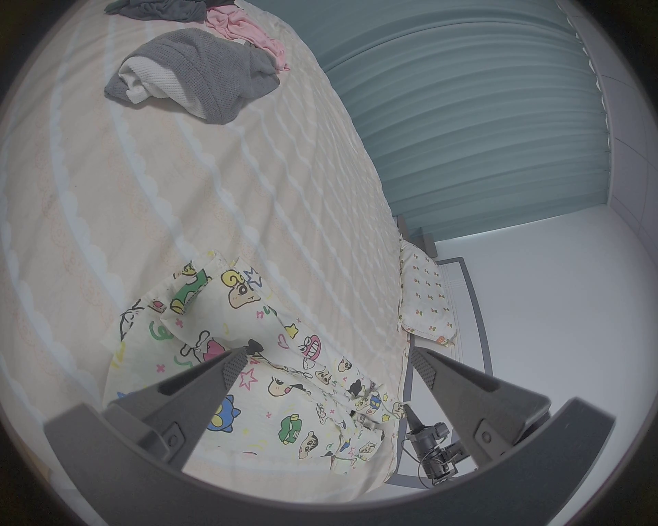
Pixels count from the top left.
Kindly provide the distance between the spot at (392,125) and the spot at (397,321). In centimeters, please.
Approximately 130.8 centimeters.

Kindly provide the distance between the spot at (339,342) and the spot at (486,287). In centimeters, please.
Approximately 122.5 centimeters.

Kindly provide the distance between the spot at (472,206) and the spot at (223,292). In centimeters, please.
Approximately 181.2 centimeters.

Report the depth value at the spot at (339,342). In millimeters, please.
Around 342 millimeters.

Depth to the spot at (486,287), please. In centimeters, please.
I'd say 95.8 centimeters.

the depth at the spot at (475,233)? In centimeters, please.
I'd say 136.4 centimeters.

